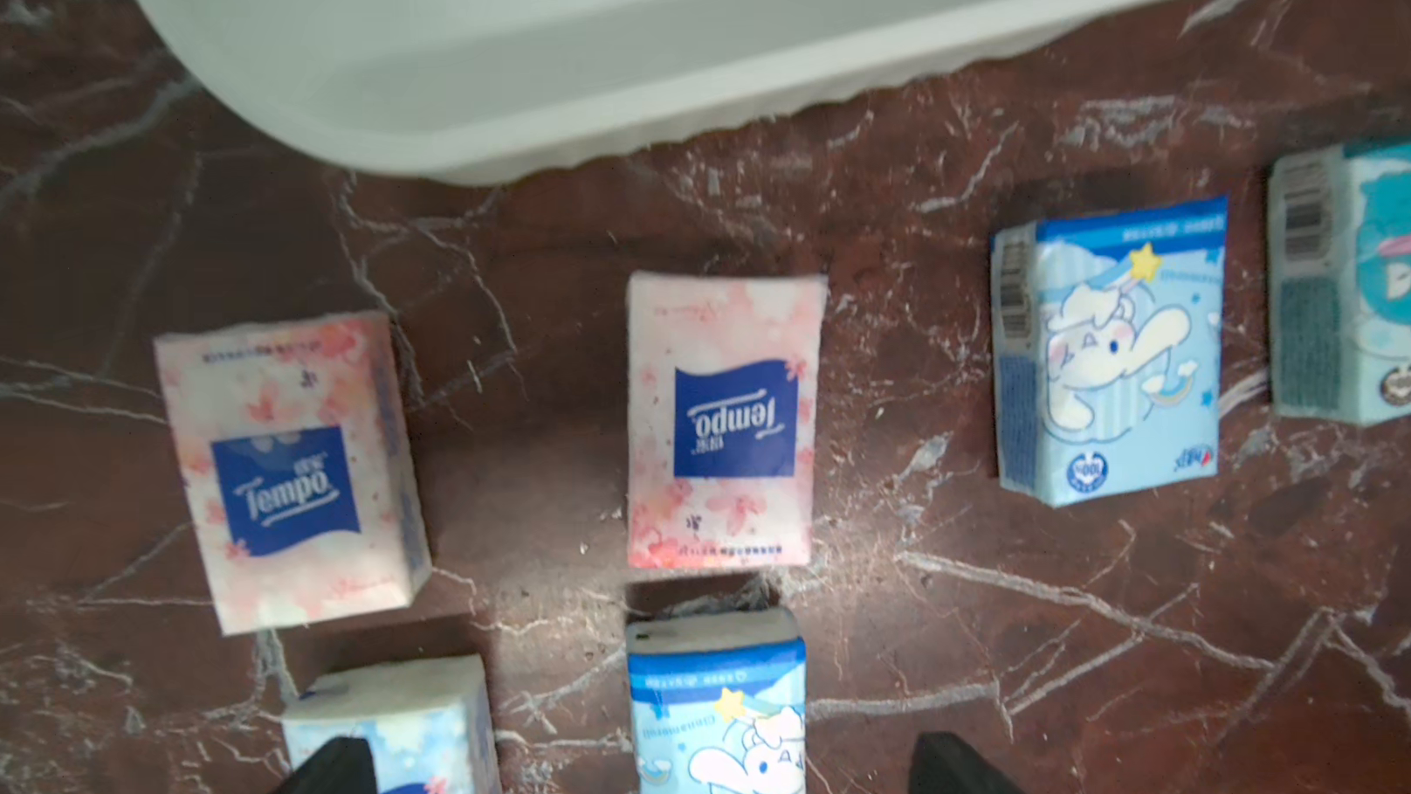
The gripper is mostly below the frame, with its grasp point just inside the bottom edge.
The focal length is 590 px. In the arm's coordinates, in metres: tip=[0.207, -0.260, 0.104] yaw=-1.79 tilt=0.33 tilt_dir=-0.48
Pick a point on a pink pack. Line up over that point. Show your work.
Pink pack: at (284, 410)
Going straight down, the gripper lands at: (615, 547)
Offset right in the picture ≈ -0.084 m
Offset up in the picture ≈ 0.047 m
Picture right, in the arm's axes = (cos(yaw), sin(yaw)) = (cos(-1.79), sin(-1.79)) = (-0.217, -0.976)
Picture up, in the arm's axes = (-sin(yaw), cos(yaw)) = (0.976, -0.217)
Move = offset right × picture right + offset up × picture up = -0.084 × (-0.217, -0.976) + 0.047 × (0.976, -0.217) = (0.064, 0.072) m
Target = tip + move = (0.207, -0.260) + (0.064, 0.072) = (0.271, -0.188) m
Distance to move = √(0.064² + 0.072²) = 0.096 m
Lined up to begin with (within 0.02 m)? 0.096 ≥ 0.02, so no
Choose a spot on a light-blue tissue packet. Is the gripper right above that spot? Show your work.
Light-blue tissue packet: at (1110, 286)
Going straight down, the gripper lands at: (615, 547)
Offset right in the picture ≈ 0.131 m
Offset up in the picture ≈ 0.075 m
Picture right, in the arm's axes = (cos(yaw), sin(yaw)) = (cos(-1.79), sin(-1.79)) = (-0.217, -0.976)
Picture up, in the arm's axes = (-sin(yaw), cos(yaw)) = (0.976, -0.217)
Move = offset right × picture right + offset up × picture up = 0.131 × (-0.217, -0.976) + 0.075 × (0.976, -0.217) = (0.045, -0.144) m
Target = tip + move = (0.207, -0.260) + (0.045, -0.144) = (0.252, -0.404) m
Distance to move = √(0.045² + (-0.144)²) = 0.151 m
Lined up (within 0.02 m)? 0.151 ≥ 0.02, so no
